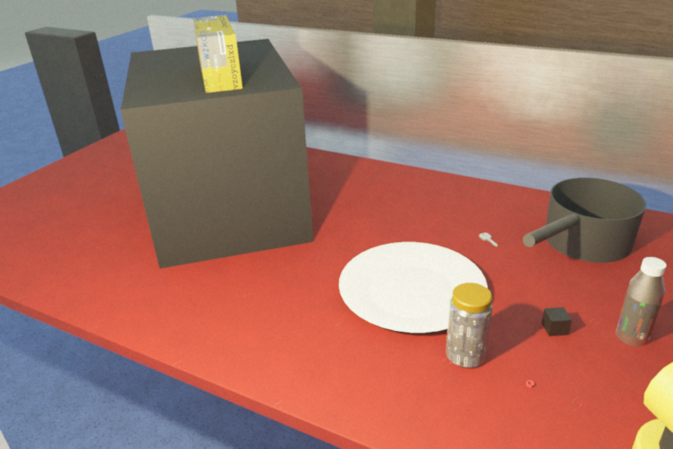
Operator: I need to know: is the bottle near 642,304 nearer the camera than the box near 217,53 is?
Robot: yes
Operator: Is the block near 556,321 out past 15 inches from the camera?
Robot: yes
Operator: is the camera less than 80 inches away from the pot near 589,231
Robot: yes
